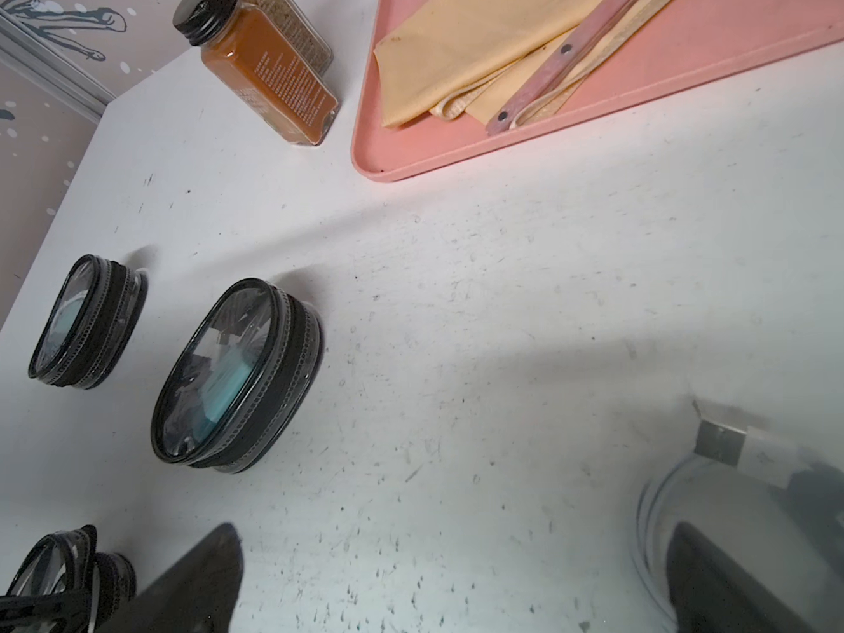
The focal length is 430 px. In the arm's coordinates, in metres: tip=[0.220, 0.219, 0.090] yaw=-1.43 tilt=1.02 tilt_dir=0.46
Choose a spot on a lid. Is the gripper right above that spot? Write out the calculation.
Lid: pixel (210, 2)
Spot straight below the gripper: (556, 543)
Offset right in the image ≈ -0.152 m
Offset up in the image ≈ 0.267 m
Image right, in the arm's axes = (cos(yaw), sin(yaw)) = (cos(-1.43), sin(-1.43)) = (0.140, -0.990)
Image up, in the arm's axes = (-sin(yaw), cos(yaw)) = (0.990, 0.140)
Move = offset right · image right + offset up · image up = -0.152 · (0.140, -0.990) + 0.267 · (0.990, 0.140) = (0.243, 0.188) m
Goal = tip + move = (0.220, 0.219) + (0.243, 0.188) = (0.463, 0.407) m
Distance to move = √(0.243² + 0.188²) = 0.307 m
Lined up (within 0.02 m)? 0.307 ≥ 0.02, so no
